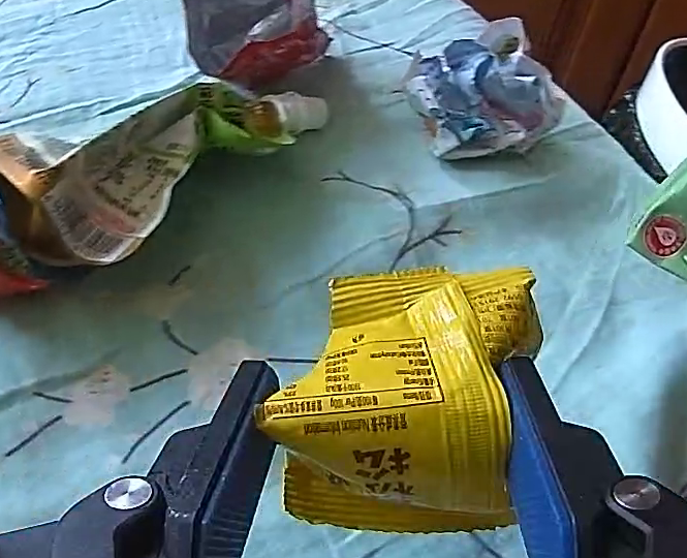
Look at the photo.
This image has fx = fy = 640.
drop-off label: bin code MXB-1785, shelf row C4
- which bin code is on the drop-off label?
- MXB-1785
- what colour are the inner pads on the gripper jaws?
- The inner pads are blue.
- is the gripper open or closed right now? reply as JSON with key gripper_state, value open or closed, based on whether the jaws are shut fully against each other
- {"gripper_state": "open"}
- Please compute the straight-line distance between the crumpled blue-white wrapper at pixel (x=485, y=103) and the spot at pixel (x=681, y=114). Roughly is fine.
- 10cm
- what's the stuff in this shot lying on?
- It's on a table covered with a pale blue-green cloth with a branch and flower pattern.
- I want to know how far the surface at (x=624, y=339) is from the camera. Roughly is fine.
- 22cm
